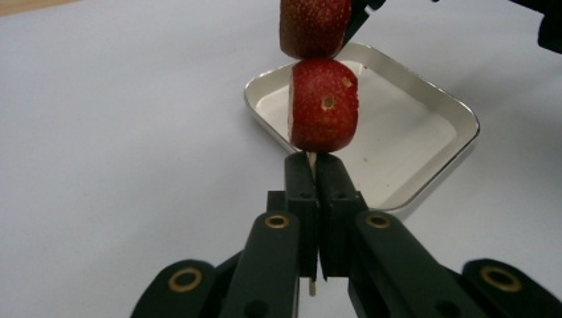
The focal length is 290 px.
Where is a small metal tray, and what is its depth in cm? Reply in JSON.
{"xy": [418, 127], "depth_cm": 24.1}
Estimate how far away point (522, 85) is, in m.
0.296
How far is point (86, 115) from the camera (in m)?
0.221
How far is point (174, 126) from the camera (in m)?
0.222
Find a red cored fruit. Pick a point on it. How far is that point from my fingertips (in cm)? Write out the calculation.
Where the fingertips would meet: at (305, 178), depth ≈ 11.4 cm
Red cored fruit: at (322, 84), depth ≈ 8.8 cm
Forward = object depth − fingertip depth = 8.8 − 11.4 = -2.6 cm
Right of the fingertips ≈ 0.3 cm
Down from the fingertips ≈ -3.0 cm
Total distance = √(forward² + right² + down²) = √((-2.6)² + 0.3² + (-3.0)²) = 4.0 cm
